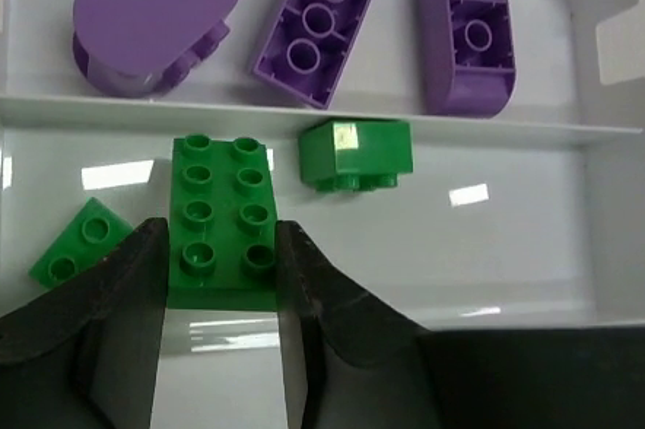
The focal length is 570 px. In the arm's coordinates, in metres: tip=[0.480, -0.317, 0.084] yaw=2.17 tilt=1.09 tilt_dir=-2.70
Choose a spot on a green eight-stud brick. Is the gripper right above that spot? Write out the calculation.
Green eight-stud brick: at (219, 206)
Going straight down, the gripper lands at: (226, 233)
Gap right in the picture ~ -0.001 m
Gap up in the picture ~ 0.008 m
Picture right, in the arm's axes = (cos(yaw), sin(yaw)) = (cos(2.17), sin(2.17)) = (-0.564, 0.826)
Picture up, in the arm's axes = (-sin(yaw), cos(yaw)) = (-0.826, -0.564)
Move = gap right * picture right + gap up * picture up = -0.001 * (-0.564, 0.826) + 0.008 * (-0.826, -0.564) = (-0.006, -0.005) m
New position = tip + move = (0.480, -0.317) + (-0.006, -0.005) = (0.474, -0.322) m
Distance to move = sqrt((-0.006)**2 + (-0.005)**2) = 0.008 m
Lined up (within 0.02 m)? 0.008 < 0.02, so yes
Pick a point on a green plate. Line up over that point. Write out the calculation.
Green plate: at (83, 242)
Going straight down, the gripper lands at: (226, 233)
Gap right in the picture ~ -0.038 m
Gap up in the picture ~ -0.001 m
Picture right, in the arm's axes = (cos(yaw), sin(yaw)) = (cos(2.17), sin(2.17)) = (-0.564, 0.826)
Picture up, in the arm's axes = (-sin(yaw), cos(yaw)) = (-0.826, -0.564)
Move = gap right * picture right + gap up * picture up = -0.038 * (-0.564, 0.826) + (-0.001) * (-0.826, -0.564) = (0.022, -0.031) m
New position = tip + move = (0.480, -0.317) + (0.022, -0.031) = (0.502, -0.348) m
Distance to move = sqrt(0.022**2 + (-0.031)**2) = 0.038 m
Lined up before moving (within 0.02 m)? 0.038 >= 0.02, so no
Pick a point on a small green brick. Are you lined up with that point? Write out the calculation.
Small green brick: at (356, 152)
Going straight down, the gripper lands at: (226, 233)
Gap right in the picture ~ 0.054 m
Gap up in the picture ~ 0.031 m
Picture right, in the arm's axes = (cos(yaw), sin(yaw)) = (cos(2.17), sin(2.17)) = (-0.564, 0.826)
Picture up, in the arm's axes = (-sin(yaw), cos(yaw)) = (-0.826, -0.564)
Move = gap right * picture right + gap up * picture up = 0.054 * (-0.564, 0.826) + 0.031 * (-0.826, -0.564) = (-0.056, 0.027) m
New position = tip + move = (0.480, -0.317) + (-0.056, 0.027) = (0.424, -0.290) m
Distance to move = sqrt((-0.056)**2 + 0.027**2) = 0.062 m
Lined up (within 0.02 m)? 0.062 >= 0.02, so no
